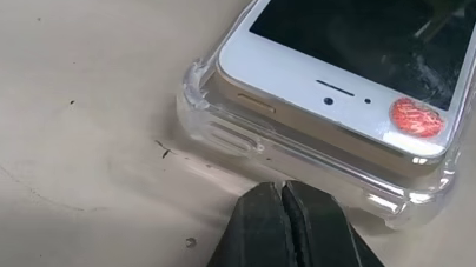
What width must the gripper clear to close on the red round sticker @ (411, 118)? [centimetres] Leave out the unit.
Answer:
1.2
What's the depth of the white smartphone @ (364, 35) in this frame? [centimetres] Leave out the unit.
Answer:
11.6
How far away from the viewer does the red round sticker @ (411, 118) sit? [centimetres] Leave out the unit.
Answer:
10.4
